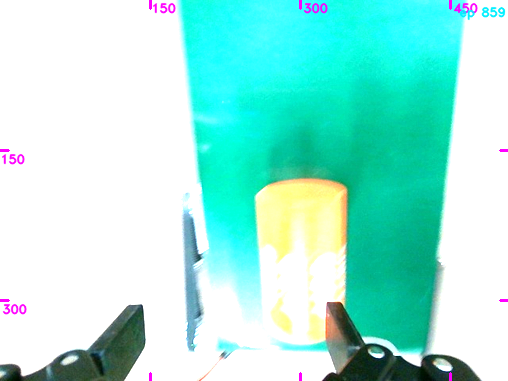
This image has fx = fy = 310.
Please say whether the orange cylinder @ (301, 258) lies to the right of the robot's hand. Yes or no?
yes
